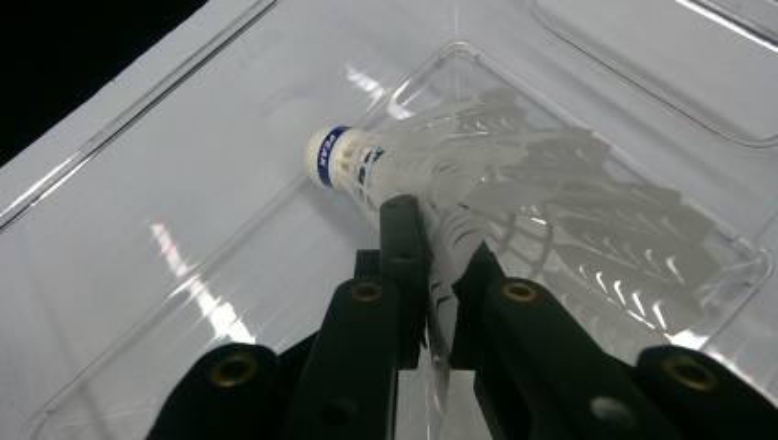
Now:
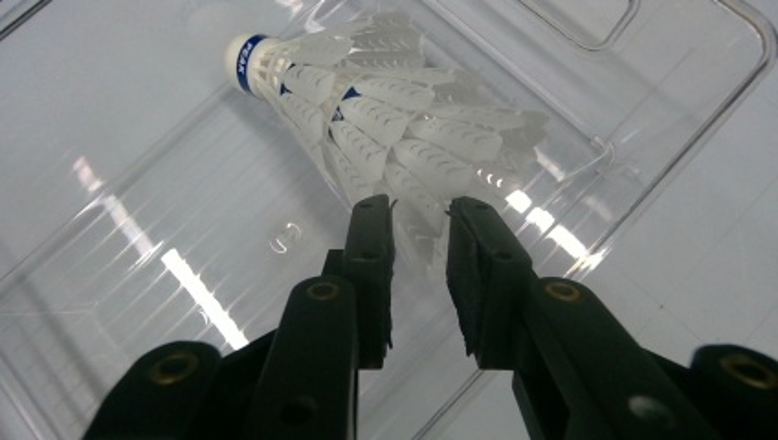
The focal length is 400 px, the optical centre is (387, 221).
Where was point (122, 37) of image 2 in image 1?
[202, 129]
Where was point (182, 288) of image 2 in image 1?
hidden
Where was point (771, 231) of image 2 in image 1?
out of view
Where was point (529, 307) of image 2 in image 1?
on the gripper
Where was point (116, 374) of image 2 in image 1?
out of view
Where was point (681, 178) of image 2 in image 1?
out of view
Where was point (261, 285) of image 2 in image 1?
hidden
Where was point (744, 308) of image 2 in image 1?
out of view
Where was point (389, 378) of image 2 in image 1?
out of view
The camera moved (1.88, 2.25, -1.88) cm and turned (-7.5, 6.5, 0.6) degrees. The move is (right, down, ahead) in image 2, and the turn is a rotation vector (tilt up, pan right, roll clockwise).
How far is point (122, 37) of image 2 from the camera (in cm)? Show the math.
Same point in image 1: (202, 129)
Lens distortion: small
With the camera's turn undone = (202, 129) rotated by (7.5, -6.5, -0.6) degrees = (133, 66)
Parallax in y = 66 - 37 = 29 px
Pixels from centre = 66 - 221 = -155 px
Depth = (focal length * move down - pixels from centre * move ahead) / parallax = (400 * 2.25 - (-155) * (-1.88)) / 29 = (900 - 291.4) / 29 = 608.6 / 29 = 21.0 cm
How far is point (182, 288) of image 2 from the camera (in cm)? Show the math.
Same point in image 1: hidden, so can't triangulate
Estimated depth ~ 17.1 cm
